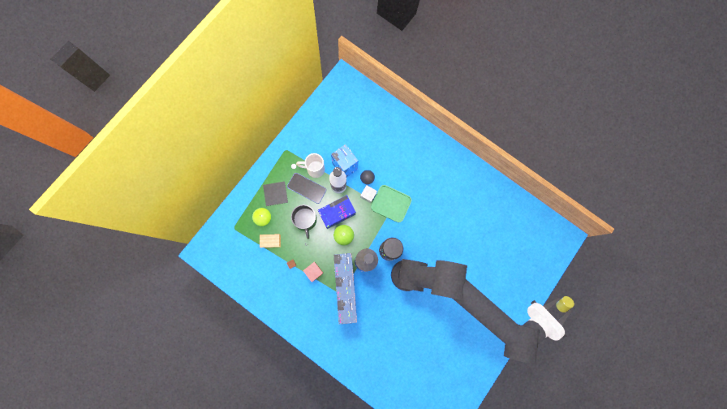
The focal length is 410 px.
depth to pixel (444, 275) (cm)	112
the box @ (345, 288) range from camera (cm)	138
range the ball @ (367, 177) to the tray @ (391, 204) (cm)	14
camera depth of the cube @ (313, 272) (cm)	149
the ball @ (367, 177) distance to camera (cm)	156
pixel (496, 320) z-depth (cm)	115
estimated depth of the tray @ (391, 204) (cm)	160
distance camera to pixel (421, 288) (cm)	136
